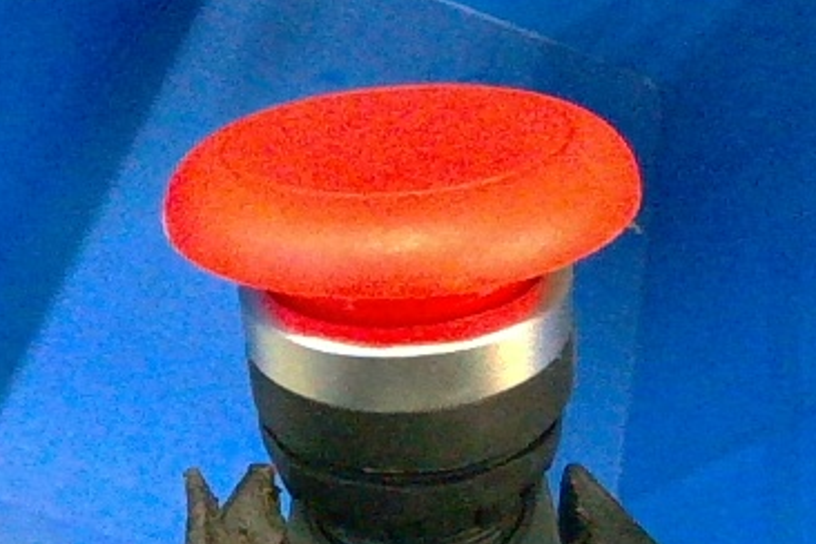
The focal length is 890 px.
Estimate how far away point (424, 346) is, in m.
0.071
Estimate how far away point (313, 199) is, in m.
0.069
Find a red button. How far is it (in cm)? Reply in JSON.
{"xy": [404, 188], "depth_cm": 6.9}
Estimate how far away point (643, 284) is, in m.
0.492
